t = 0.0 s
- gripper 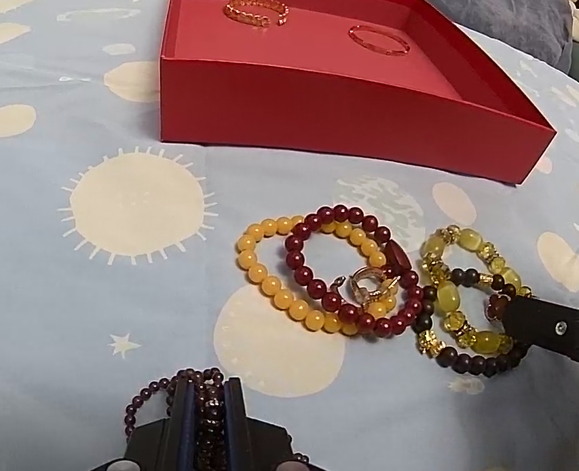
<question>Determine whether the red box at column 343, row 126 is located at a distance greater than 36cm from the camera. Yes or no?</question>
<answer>no</answer>
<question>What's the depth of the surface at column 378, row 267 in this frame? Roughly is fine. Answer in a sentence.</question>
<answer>The surface at column 378, row 267 lies at roughly 18cm from the camera.</answer>
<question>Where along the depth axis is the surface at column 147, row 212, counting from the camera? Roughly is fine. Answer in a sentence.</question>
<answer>The depth of the surface at column 147, row 212 is 17cm.</answer>
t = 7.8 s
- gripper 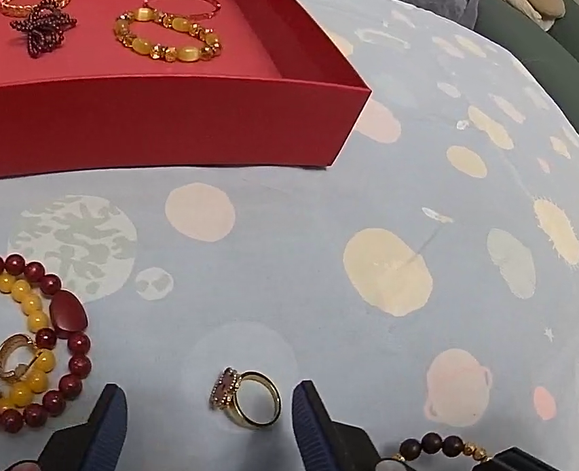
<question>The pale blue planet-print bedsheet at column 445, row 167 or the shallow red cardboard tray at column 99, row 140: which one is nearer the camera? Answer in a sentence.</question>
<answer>From the camera's viewpoint, the closer of the pale blue planet-print bedsheet at column 445, row 167 and the shallow red cardboard tray at column 99, row 140 is the shallow red cardboard tray.</answer>
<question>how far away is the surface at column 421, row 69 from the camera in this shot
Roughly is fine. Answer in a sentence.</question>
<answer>In camera coordinates, the surface at column 421, row 69 has a depth of 36cm.</answer>
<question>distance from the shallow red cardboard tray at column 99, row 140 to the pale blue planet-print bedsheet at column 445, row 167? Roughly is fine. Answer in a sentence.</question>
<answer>The Euclidean distance from the shallow red cardboard tray at column 99, row 140 to the pale blue planet-print bedsheet at column 445, row 167 measures 21cm.</answer>
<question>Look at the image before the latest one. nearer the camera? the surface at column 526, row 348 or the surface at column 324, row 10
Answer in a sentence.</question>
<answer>Weighing the surface at column 526, row 348 against the surface at column 324, row 10 for camera distance, the nearer is the surface at column 526, row 348.</answer>
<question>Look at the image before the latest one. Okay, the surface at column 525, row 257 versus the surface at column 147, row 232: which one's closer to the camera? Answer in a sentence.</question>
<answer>Of the surface at column 525, row 257 and the surface at column 147, row 232, nearest the camera position is the surface at column 147, row 232.</answer>
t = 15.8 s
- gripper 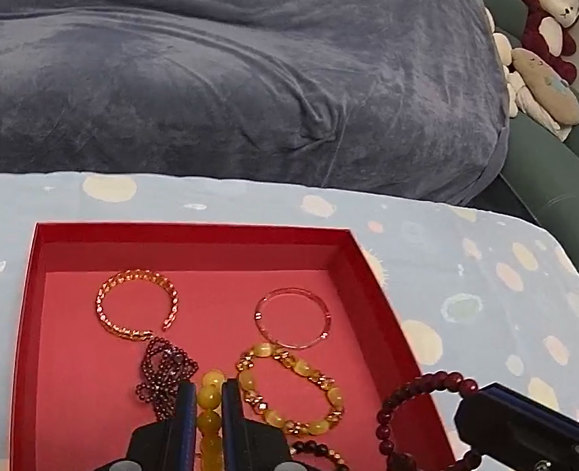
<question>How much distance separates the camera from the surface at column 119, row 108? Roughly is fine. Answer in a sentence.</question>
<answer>Seen from the camera, the surface at column 119, row 108 lies at a depth of 70cm.</answer>
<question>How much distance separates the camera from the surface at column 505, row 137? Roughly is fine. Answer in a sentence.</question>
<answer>The z-distance from the camera to the surface at column 505, row 137 is 114cm.</answer>
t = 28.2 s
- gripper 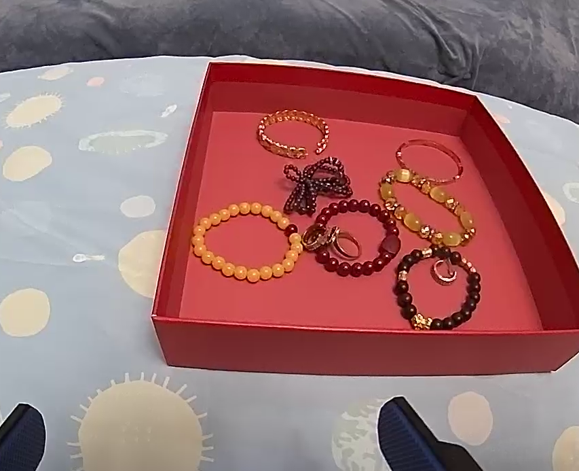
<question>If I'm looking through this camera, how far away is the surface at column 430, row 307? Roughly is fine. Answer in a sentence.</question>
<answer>The surface at column 430, row 307 appears at a camera distance of 24cm.</answer>
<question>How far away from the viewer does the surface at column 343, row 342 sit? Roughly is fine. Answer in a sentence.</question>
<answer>Measured from the camera, the surface at column 343, row 342 is 18cm away.</answer>
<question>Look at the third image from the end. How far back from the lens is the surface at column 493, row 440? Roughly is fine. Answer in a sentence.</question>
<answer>From where the picture was taken, the surface at column 493, row 440 is about 15cm away.</answer>
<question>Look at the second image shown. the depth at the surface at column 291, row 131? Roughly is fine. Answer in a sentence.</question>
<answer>The surface at column 291, row 131 has a depth from the camera of 19cm.</answer>
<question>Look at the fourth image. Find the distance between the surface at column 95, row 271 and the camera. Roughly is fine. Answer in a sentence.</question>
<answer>As far as I can tell, the surface at column 95, row 271 is 23cm from the camera.</answer>
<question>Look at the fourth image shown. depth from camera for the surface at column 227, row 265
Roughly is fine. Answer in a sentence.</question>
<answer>From where the picture was taken, the surface at column 227, row 265 is about 24cm away.</answer>
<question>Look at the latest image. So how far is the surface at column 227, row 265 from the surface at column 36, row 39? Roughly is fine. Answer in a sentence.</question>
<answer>The surface at column 227, row 265 and the surface at column 36, row 39 sit about 82cm from each other.</answer>
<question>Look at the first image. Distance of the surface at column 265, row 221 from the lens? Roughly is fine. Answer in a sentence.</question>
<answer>Looking through the camera, the surface at column 265, row 221 is about 18cm away.</answer>
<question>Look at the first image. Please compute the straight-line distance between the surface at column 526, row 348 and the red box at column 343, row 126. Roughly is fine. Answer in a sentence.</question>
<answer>The red box at column 343, row 126 lies at a distance from the surface at column 526, row 348 of about 14cm.</answer>
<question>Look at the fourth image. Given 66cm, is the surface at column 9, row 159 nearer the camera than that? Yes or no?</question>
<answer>yes</answer>
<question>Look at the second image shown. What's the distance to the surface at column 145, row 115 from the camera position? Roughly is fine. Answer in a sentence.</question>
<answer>The camera is separated from the surface at column 145, row 115 by 15cm.</answer>
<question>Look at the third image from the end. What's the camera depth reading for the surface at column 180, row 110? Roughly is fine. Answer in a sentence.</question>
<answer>From where the picture was taken, the surface at column 180, row 110 is about 16cm away.</answer>
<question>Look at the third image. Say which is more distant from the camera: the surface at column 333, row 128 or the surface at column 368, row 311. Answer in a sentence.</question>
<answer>Between the surface at column 368, row 311 and the surface at column 333, row 128, the one that lies farther from the camera is the surface at column 333, row 128.</answer>
